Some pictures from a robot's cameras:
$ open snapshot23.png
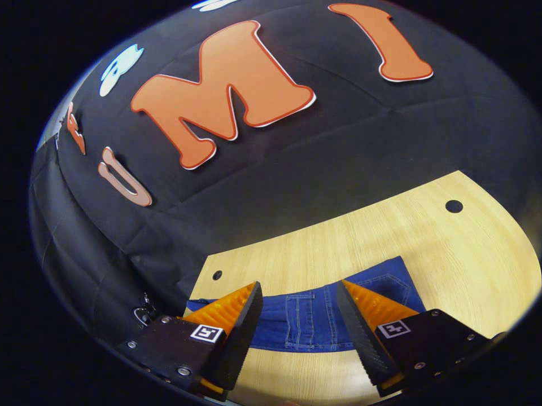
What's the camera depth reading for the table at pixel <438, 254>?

around 231mm

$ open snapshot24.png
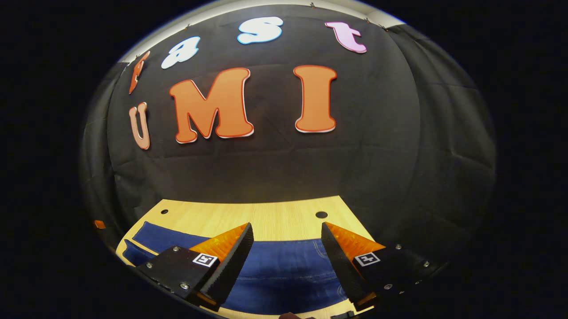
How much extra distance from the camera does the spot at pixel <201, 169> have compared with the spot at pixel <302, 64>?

around 142mm

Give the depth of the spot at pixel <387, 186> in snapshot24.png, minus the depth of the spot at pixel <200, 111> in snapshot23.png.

251mm

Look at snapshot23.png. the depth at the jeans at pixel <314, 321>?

around 243mm

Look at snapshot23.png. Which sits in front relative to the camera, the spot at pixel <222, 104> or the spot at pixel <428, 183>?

the spot at pixel <222, 104>

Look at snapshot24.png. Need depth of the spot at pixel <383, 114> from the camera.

around 439mm

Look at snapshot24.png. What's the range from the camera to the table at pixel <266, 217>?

around 524mm

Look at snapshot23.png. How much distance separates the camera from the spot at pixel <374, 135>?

around 311mm

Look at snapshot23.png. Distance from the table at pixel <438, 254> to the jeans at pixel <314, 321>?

around 292mm

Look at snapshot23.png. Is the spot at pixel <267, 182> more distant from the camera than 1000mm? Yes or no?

no

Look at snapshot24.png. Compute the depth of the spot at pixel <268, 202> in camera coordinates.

around 603mm

